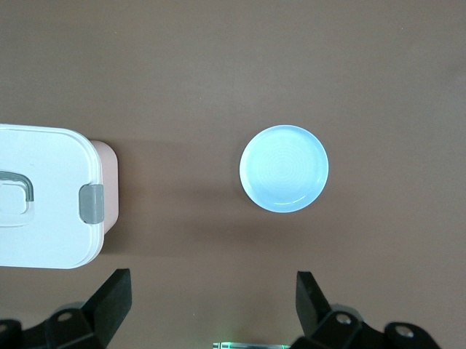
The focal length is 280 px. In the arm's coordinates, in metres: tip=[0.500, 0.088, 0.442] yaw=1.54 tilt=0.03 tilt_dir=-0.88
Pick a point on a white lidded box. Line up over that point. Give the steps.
White lidded box: at (44, 196)
Where the gripper would land: (232, 175)
Gap right in the image ≈ -0.304 m
Gap up in the image ≈ -0.011 m
Image right, in the arm's axes = (cos(yaw), sin(yaw)) = (cos(1.54), sin(1.54)) = (0.031, 1.000)
Image up, in the arm's axes = (-sin(yaw), cos(yaw)) = (-1.000, 0.031)
Move = gap right × image right + gap up × image up = -0.304 × (0.031, 1.000) + (-0.011) × (-1.000, 0.031) = (0.002, -0.304) m
Target = tip + move = (0.500, 0.088) + (0.002, -0.304) = (0.502, -0.216) m
Distance to move = √(0.002² + (-0.304)²) = 0.304 m
Lined up before the move (within 0.02 m)? 0.304 ≥ 0.02, so no
